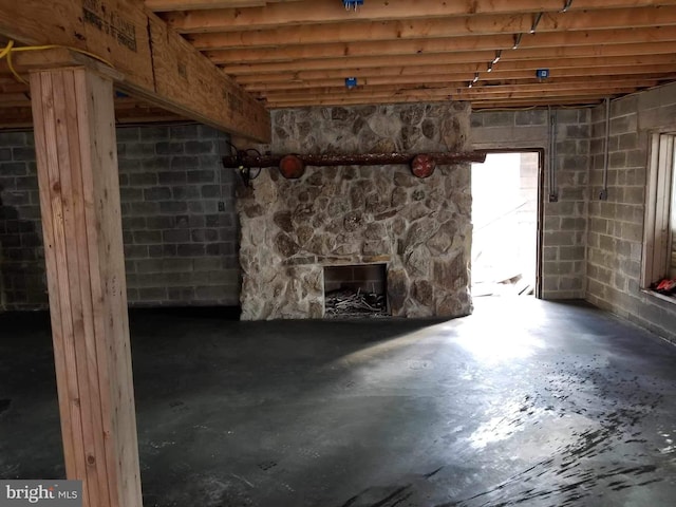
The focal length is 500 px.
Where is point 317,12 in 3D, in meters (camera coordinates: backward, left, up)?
(-2.69, 0.11, 1.29)

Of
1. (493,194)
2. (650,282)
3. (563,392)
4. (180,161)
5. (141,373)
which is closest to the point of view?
(563,392)

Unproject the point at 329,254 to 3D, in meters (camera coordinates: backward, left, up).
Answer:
(-5.66, 0.10, -0.01)

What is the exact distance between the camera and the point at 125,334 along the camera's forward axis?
6.65ft

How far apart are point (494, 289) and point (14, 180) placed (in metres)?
6.61

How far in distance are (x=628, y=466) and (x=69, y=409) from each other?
8.94ft

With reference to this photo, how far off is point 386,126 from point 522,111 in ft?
6.10

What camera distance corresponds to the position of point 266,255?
5.70m

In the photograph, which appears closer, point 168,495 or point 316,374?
point 168,495

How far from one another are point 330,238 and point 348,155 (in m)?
0.93

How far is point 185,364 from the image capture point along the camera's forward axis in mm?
4445

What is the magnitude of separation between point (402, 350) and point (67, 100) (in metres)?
3.56

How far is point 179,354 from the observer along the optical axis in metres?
4.73

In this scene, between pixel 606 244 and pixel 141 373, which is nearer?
pixel 141 373

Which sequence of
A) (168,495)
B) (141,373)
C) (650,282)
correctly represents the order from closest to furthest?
(168,495) < (141,373) < (650,282)

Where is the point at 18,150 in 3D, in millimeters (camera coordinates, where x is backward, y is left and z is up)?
(-6438, 4100, 1321)

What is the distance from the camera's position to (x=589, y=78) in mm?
4621

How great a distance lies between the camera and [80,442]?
6.13 feet

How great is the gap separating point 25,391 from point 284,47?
328cm

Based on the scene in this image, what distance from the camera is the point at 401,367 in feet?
13.8

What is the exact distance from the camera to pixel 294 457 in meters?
2.86

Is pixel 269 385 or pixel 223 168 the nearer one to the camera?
pixel 269 385

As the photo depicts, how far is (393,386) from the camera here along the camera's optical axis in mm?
3818
